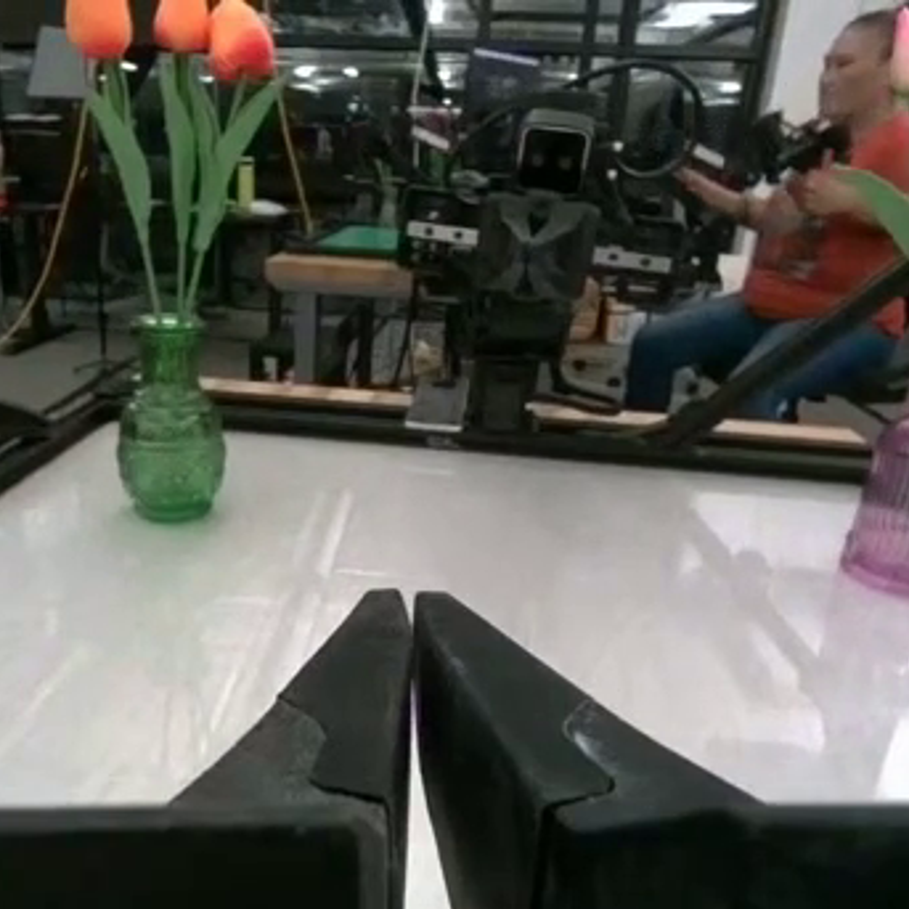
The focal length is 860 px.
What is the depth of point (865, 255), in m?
2.106
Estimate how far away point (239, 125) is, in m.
0.503
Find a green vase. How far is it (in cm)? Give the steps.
Pixel: (170, 420)
Edges: (170, 316), (170, 520)
Size in the image = 520 − 316 = 204 px
Actual size ≈ 13.6 cm
Depth = focal length × actual size ÷ size in the image = 860 × 13.6 ÷ 204 = 57.3 cm
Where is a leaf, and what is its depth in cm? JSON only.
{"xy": [894, 210], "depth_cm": 47.3}
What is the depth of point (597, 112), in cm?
58.5
